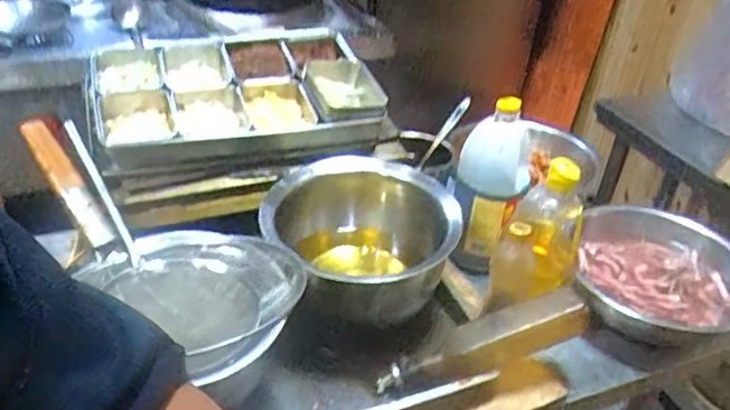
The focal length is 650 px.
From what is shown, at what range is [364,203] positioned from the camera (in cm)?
101.0

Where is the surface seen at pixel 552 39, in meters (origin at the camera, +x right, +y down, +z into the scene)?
(0.573, -0.505, 1.983)

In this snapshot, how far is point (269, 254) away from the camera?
0.833 meters

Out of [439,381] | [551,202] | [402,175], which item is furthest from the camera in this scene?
[402,175]

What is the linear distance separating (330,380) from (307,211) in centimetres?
25.9

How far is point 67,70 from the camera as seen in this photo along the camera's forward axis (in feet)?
5.540

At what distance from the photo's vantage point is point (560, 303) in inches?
33.13

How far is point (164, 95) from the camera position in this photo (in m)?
1.022

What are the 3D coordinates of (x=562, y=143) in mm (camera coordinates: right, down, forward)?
(390, -121, 1281)

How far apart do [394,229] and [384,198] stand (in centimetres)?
5.0

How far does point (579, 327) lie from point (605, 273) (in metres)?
0.235

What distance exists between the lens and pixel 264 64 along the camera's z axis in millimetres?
1137

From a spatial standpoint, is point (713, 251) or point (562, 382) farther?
point (713, 251)

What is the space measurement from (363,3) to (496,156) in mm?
1423

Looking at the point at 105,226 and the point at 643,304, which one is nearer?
the point at 105,226

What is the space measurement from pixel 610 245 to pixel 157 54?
0.837 meters

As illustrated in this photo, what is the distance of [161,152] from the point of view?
3.159ft

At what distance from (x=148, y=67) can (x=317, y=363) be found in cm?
59.4

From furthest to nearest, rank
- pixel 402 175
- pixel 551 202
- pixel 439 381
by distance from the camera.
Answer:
pixel 402 175 > pixel 551 202 > pixel 439 381

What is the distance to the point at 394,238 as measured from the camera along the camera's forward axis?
1007 millimetres

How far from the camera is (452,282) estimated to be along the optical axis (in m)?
0.993

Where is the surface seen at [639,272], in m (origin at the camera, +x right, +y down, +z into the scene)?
(0.443, 0.109, 1.046)

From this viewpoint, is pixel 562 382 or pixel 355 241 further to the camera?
pixel 355 241
